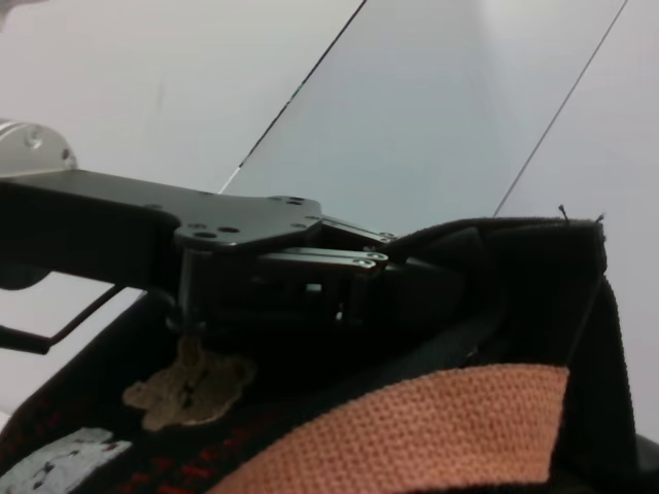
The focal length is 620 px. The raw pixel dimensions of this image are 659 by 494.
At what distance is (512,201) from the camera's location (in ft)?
2.262

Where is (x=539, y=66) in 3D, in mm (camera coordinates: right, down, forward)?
(249, -224, 774)

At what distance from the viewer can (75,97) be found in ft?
2.493

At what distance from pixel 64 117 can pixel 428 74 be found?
469 mm

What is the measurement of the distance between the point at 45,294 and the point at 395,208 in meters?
0.461

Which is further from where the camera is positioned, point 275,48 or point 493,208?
point 275,48

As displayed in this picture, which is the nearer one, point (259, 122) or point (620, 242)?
point (620, 242)

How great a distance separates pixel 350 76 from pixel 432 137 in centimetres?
19.5

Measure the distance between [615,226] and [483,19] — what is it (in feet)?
1.259

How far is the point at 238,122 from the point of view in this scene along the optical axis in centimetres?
93.8

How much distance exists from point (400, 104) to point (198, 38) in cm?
28.8

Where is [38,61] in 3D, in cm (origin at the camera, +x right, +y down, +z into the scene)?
(-33.9, -21.4, 71.8)

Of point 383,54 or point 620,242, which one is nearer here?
point 620,242

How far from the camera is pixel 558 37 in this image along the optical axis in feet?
2.573

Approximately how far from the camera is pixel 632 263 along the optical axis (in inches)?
23.21

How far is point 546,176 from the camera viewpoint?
68.8 cm

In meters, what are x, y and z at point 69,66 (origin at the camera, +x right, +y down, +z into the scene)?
(-0.315, -0.215, 0.744)

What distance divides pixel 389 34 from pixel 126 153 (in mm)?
414

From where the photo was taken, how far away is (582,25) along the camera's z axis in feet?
2.556

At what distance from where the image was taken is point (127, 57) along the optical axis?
2.593ft

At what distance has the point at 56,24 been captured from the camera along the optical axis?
71.9 cm
